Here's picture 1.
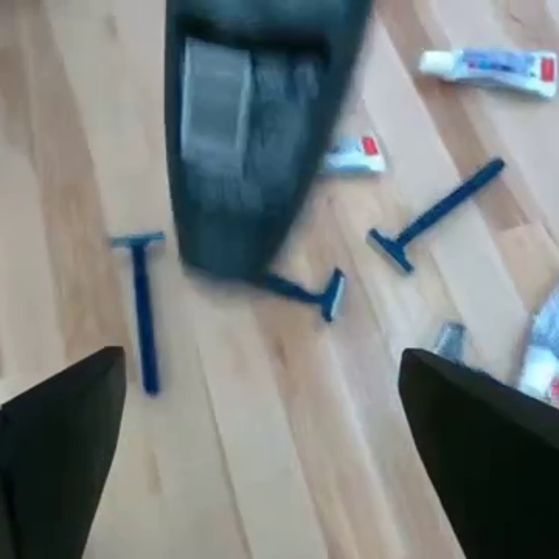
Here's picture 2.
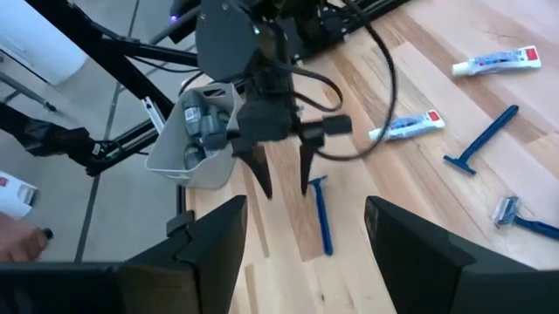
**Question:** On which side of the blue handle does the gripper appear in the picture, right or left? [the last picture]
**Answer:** left

